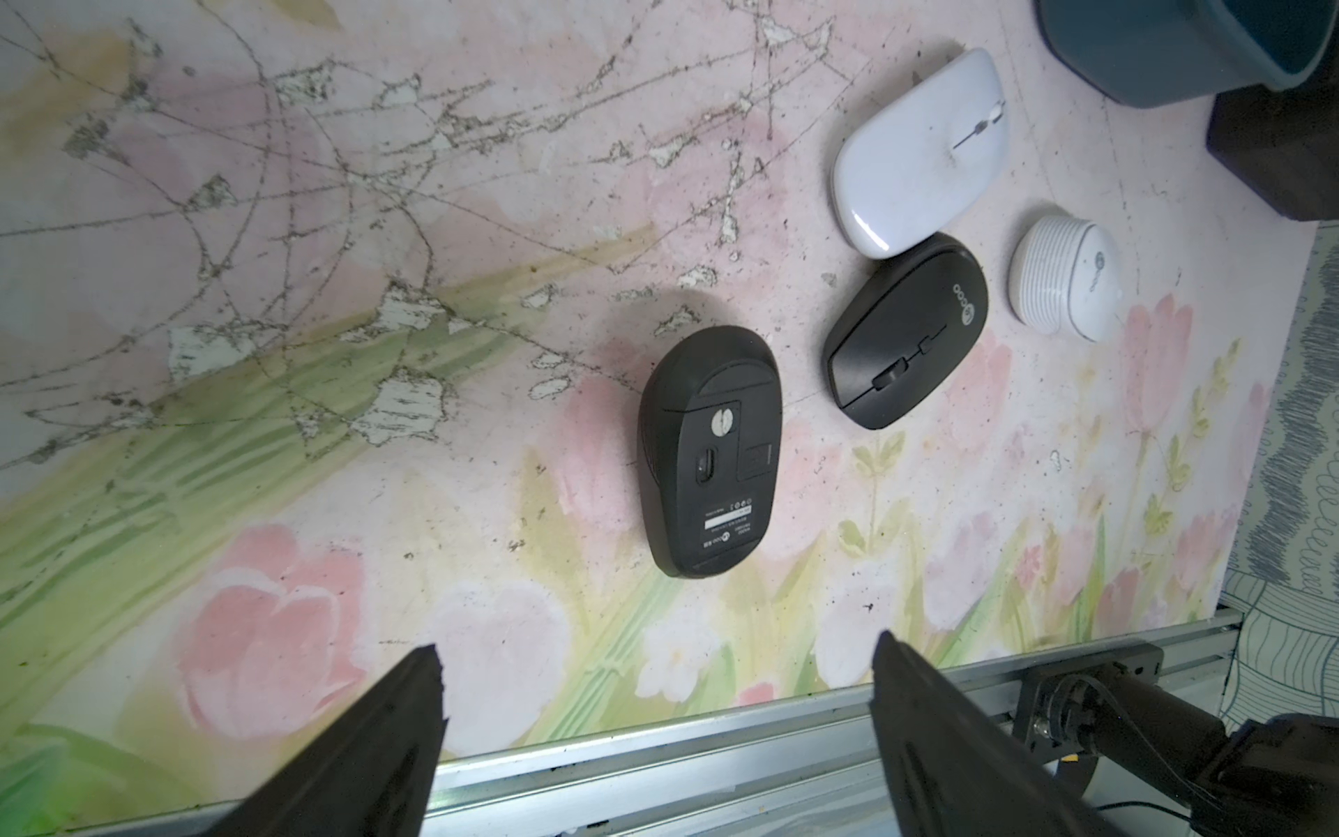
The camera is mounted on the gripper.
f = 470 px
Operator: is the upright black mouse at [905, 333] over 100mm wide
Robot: no
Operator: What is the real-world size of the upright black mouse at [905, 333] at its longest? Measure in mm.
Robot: approx. 88mm
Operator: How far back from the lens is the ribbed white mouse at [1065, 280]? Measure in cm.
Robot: approx. 25.0cm
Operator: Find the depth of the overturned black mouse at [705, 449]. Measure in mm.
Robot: approx. 169mm
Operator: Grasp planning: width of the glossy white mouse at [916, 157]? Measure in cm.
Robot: approx. 5.9cm
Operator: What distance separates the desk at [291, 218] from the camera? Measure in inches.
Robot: approx. 5.4in
